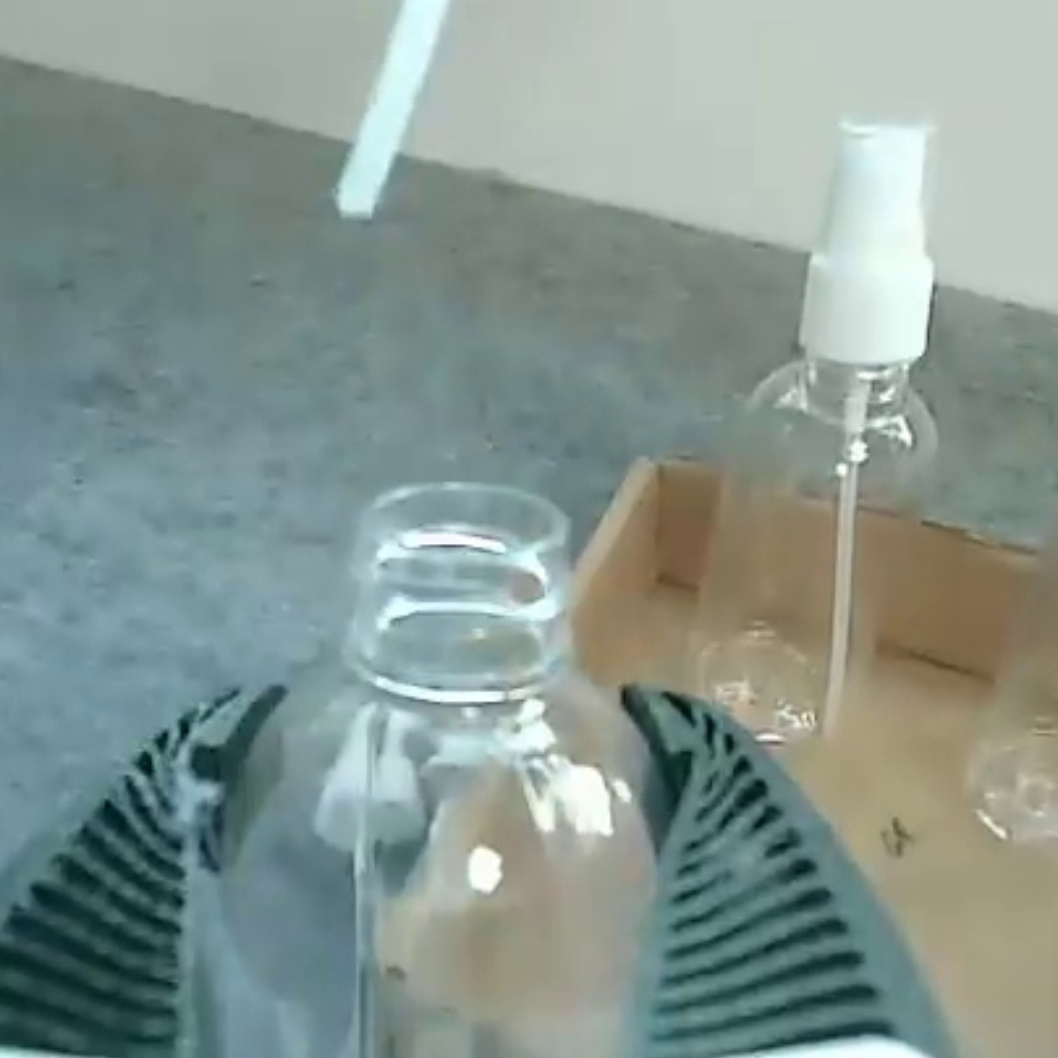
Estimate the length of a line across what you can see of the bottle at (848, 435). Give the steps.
Real size: about 3.7 cm
Opposite edges: (748, 403), (930, 462)
Size in pixels = sqrt((930 - 748)^2 + (462 - 403)^2) = 191 px
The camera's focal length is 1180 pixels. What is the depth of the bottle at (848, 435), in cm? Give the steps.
Depth = focal length * real size / size in pixels = 1180 * 3.7 / 191 = 22.9 cm
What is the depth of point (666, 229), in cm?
47.4
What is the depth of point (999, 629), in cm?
28.9
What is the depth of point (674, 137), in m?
0.47
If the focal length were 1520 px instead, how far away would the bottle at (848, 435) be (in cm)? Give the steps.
Depth = focal length * real size / size in pixels = 1520 * 3.7 / 191 = 29.4 cm
